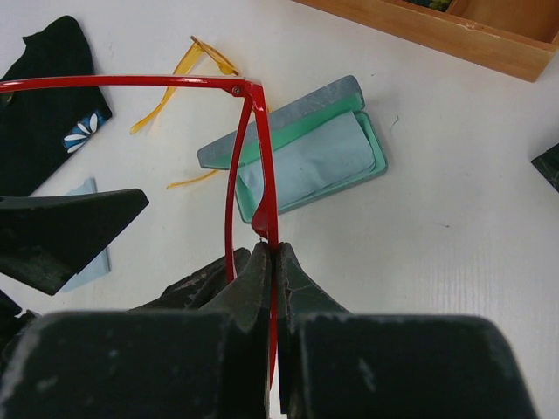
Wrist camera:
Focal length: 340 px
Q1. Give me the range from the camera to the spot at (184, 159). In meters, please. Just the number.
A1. 0.428

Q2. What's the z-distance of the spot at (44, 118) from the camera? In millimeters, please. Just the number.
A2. 510

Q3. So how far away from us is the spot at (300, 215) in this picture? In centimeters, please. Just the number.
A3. 36.3

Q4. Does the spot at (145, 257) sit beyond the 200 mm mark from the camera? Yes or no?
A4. Yes.

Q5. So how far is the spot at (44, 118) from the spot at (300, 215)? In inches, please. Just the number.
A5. 16.9

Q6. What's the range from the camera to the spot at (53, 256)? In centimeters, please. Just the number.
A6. 17.8

